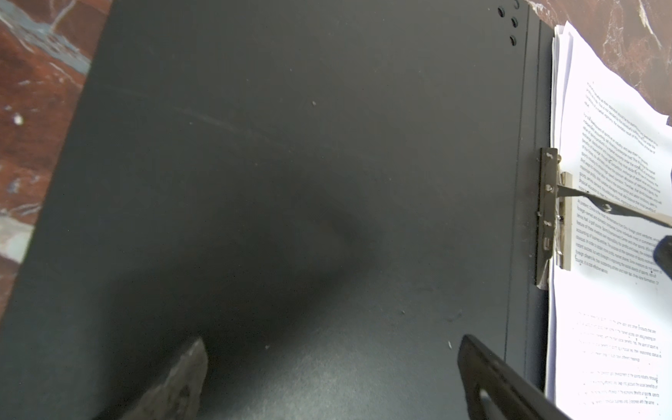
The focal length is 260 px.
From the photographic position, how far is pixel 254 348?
0.105 meters

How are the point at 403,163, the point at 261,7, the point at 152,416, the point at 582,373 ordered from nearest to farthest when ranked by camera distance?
the point at 152,416 → the point at 261,7 → the point at 403,163 → the point at 582,373

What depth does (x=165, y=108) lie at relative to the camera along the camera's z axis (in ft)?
0.317

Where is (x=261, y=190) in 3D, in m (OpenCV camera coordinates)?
(-0.032, -0.008, 0.110)

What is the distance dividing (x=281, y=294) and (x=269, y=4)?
0.403 feet

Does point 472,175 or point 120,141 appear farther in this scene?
point 472,175

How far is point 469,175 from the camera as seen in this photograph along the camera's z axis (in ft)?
0.540

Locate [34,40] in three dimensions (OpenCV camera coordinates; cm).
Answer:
(-10.1, -5.3, 8.3)

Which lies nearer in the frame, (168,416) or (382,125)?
(168,416)

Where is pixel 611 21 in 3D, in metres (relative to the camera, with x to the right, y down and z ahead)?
(0.291, -0.187, 0.275)

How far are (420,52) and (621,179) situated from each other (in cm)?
24.8

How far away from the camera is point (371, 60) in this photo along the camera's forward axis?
5.46 inches

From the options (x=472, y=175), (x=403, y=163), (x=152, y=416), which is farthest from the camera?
(x=472, y=175)

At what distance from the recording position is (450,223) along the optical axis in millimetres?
155

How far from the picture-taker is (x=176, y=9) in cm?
10.0

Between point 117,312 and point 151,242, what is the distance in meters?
0.024

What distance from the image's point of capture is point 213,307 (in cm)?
10.0

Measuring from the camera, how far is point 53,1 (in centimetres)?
8.5

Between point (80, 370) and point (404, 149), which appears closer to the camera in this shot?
point (80, 370)

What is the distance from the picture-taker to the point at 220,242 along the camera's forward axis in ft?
0.336

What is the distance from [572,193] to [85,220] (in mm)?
284

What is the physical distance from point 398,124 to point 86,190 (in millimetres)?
138

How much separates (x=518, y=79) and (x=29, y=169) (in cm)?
27.3
